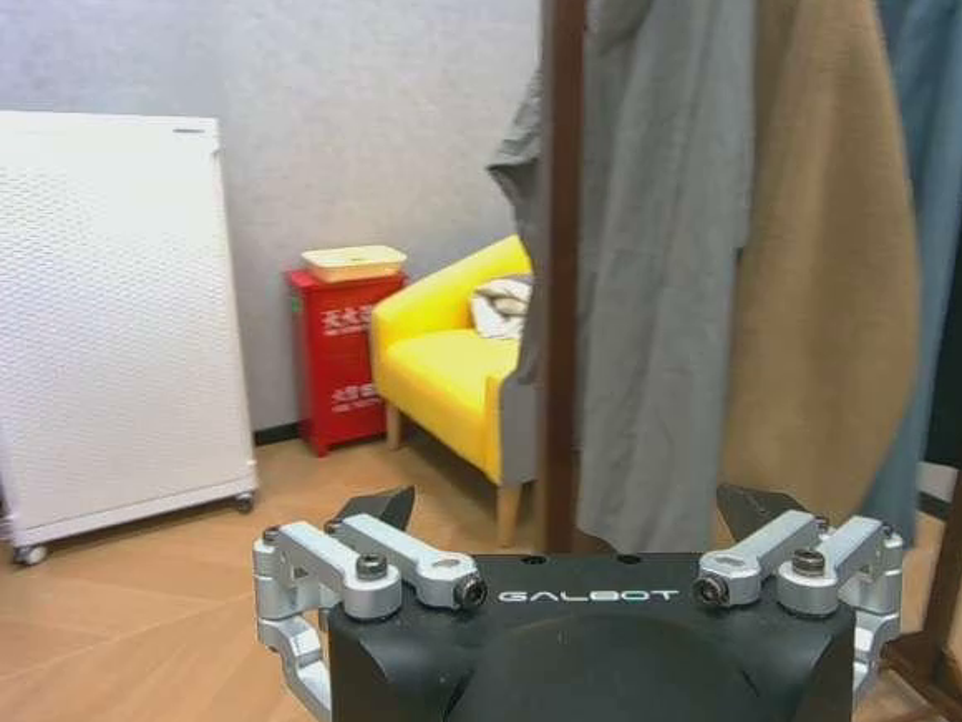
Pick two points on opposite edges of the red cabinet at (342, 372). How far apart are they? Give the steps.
Real size: about 54.1 cm
Endpoints: (340, 443), (345, 283)
Apparent size = sqrt((345 - 340)^2 + (443 - 283)^2) = 160 px
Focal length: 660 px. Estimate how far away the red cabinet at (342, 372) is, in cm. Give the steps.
Distance = focal length * real size / apparent size = 660 * 54.1 / 160 = 223.2 cm
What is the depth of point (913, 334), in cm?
45.6
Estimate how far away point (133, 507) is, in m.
1.68
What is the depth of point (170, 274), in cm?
159.3
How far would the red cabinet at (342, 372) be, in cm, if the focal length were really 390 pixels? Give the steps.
Distance = focal length * real size / apparent size = 390 * 54.1 / 160 = 131.9 cm
